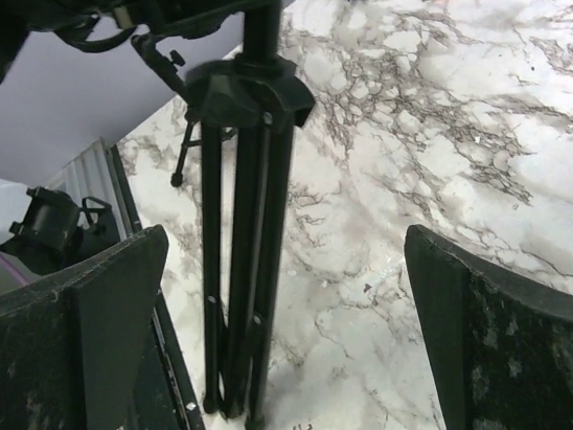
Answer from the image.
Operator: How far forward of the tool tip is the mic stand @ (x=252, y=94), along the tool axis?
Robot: 87 mm
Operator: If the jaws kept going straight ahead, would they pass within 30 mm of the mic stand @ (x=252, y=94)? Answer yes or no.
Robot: yes
